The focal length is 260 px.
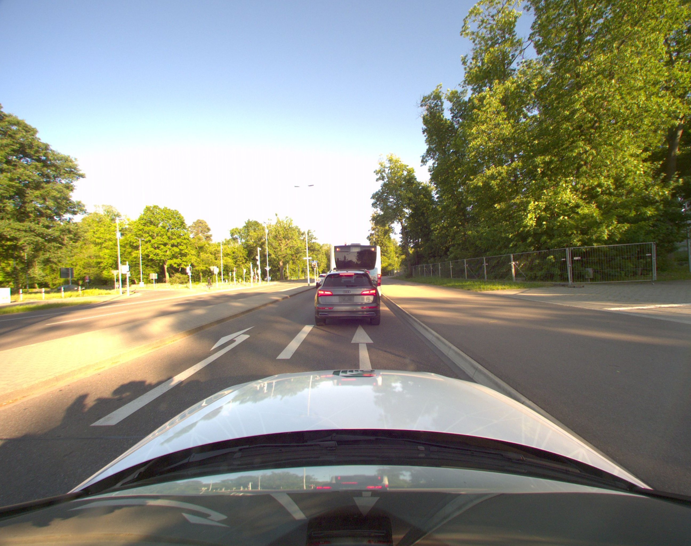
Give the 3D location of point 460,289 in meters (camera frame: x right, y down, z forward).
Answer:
(6.66, 1.09, 15.57)

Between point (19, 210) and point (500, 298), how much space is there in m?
41.0

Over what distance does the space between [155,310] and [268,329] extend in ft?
27.4

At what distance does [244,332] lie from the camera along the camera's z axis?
22.2ft

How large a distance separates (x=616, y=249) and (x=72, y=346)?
22137mm

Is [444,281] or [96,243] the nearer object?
[444,281]

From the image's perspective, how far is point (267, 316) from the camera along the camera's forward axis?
924 cm

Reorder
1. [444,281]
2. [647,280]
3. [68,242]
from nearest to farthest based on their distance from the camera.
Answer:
[647,280] < [444,281] < [68,242]

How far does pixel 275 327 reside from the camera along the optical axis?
753cm

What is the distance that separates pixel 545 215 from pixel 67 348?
21818mm

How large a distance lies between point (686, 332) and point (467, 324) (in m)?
3.54

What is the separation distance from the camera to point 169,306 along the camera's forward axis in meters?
13.6

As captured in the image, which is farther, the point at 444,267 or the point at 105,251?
the point at 105,251

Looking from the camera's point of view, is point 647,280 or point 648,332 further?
point 647,280

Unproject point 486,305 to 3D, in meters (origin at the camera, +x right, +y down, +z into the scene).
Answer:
(4.75, 1.17, 8.98)

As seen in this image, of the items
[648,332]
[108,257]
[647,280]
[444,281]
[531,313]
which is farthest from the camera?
[108,257]

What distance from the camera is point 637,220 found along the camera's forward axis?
14.8 meters

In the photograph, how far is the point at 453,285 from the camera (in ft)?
61.3

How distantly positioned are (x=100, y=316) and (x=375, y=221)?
1479 inches

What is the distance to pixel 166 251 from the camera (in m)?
66.7

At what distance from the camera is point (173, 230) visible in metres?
66.8

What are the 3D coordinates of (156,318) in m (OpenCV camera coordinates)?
(-6.50, 1.55, 8.66)

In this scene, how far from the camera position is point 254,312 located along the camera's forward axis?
1052 centimetres
